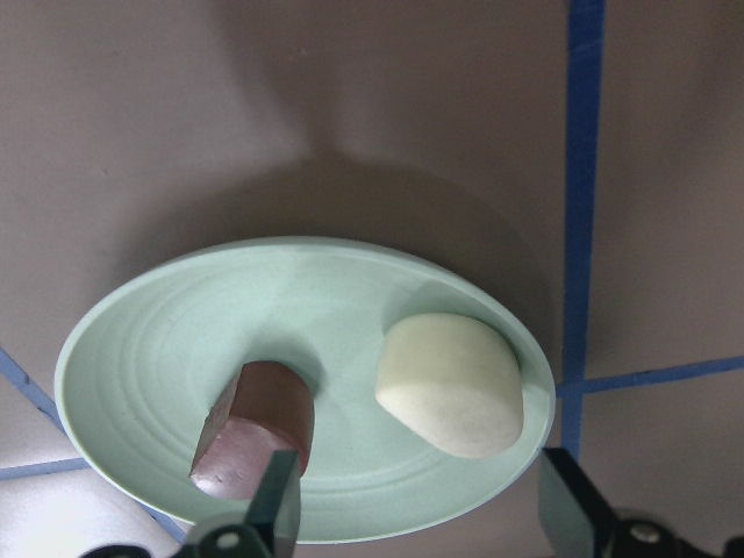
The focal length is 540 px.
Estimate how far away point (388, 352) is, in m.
0.200
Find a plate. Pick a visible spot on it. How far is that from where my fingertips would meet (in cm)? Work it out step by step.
Where the fingertips would meet: pixel (416, 474), depth ~ 16.0 cm
Plate: pixel (308, 302), depth ~ 20.5 cm
Ahead = object depth - fingertip depth = 20.5 - 16.0 = 4.5 cm
Right of the fingertips ~ -3.8 cm
Down from the fingertips ~ -4.9 cm
Total distance = sqrt(ahead**2 + right**2 + down**2) = sqrt(4.5**2 + (-3.8)**2 + (-4.9)**2) = 7.7 cm
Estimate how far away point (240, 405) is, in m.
0.201
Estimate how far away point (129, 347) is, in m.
0.212
